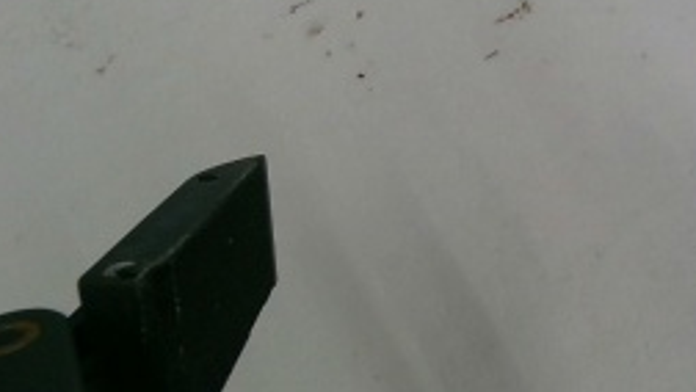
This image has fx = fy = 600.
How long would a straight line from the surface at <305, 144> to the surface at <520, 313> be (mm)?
79 mm.

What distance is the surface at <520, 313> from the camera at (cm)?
16.2 cm.

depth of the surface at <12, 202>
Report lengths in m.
0.195 m.

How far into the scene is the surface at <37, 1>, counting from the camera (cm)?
21.1 cm.

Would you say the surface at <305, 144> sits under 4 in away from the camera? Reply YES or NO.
NO.

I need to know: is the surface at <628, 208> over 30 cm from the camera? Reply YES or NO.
NO.

